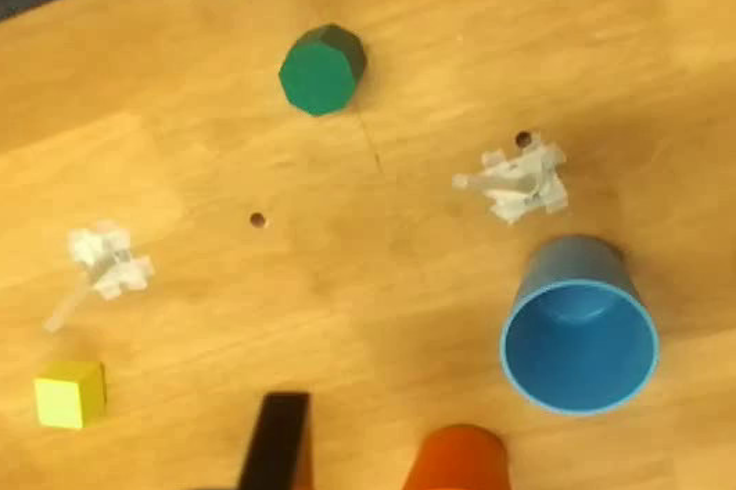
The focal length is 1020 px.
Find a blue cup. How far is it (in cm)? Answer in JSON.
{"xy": [580, 331], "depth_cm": 57.6}
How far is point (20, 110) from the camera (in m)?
0.577
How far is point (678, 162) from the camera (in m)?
0.540
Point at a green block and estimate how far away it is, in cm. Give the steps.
Position in the image: (326, 58)
Edges: (302, 110), (342, 29)
Apparent span = sqrt((342 - 302)^2 + (110 - 29)^2) = 90 px
Actual span ≈ 4.5 cm
Depth = focal length * actual span / apparent span = 1020 * 4.5 / 90 = 51.0 cm
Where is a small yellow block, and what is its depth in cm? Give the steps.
Position in the image: (68, 386)
Edges: (36, 395), (104, 395)
Apparent span = 104 - 36 = 68 px
Actual span ≈ 4.1 cm
Depth = focal length * actual span / apparent span = 1020 * 4.1 / 68 = 61.5 cm
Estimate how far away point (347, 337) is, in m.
0.616
